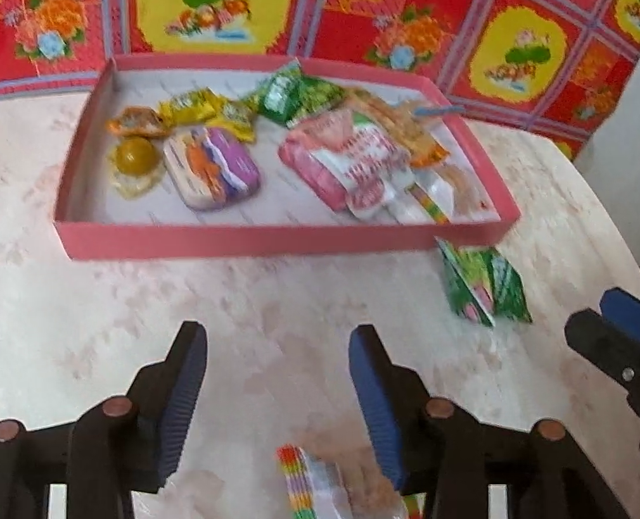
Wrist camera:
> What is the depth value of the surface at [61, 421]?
13.2 centimeters
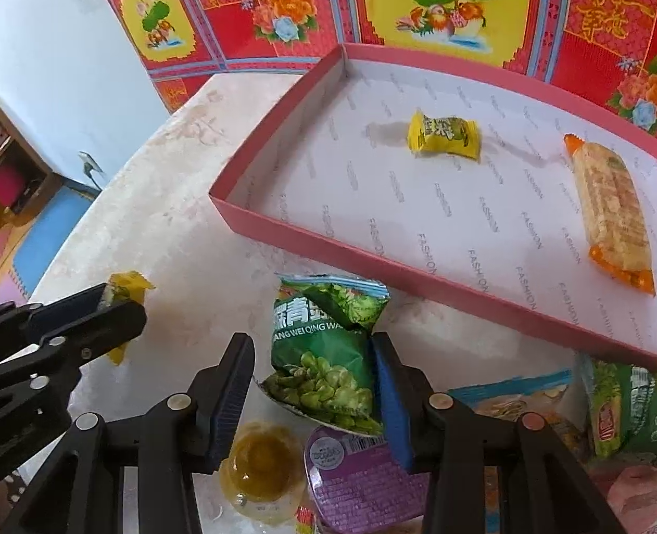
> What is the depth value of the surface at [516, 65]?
16.2 centimeters
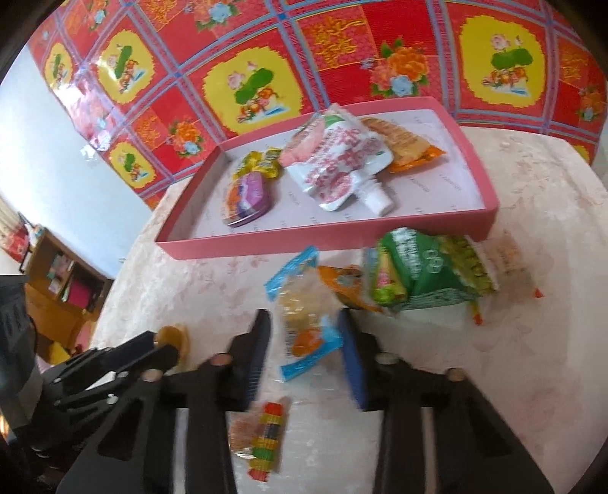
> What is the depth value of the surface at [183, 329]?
16.6 centimeters
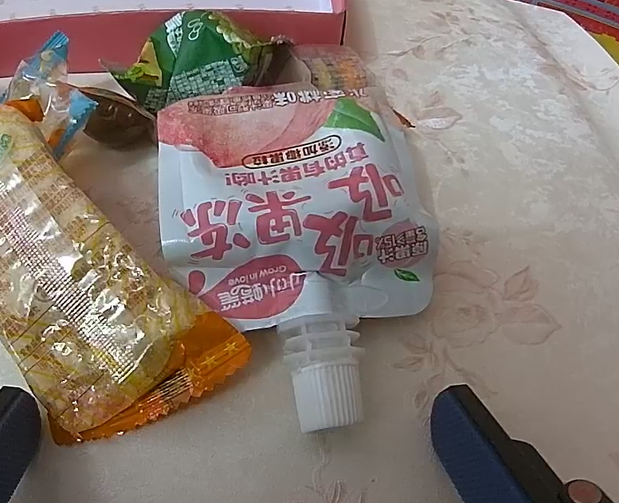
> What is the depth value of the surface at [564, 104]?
20.9 centimeters
